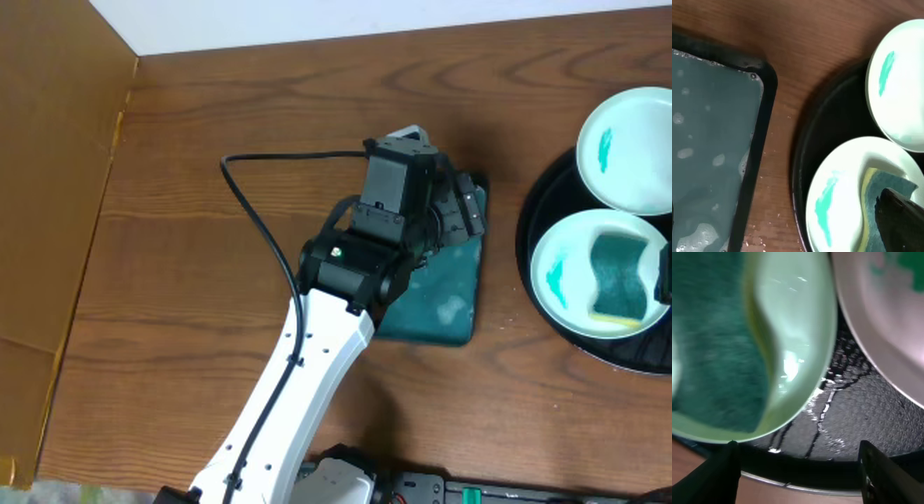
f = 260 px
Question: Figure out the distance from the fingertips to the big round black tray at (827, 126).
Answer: Estimated at 24.8 cm.

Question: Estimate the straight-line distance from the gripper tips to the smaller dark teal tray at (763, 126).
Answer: Approximately 20.6 cm.

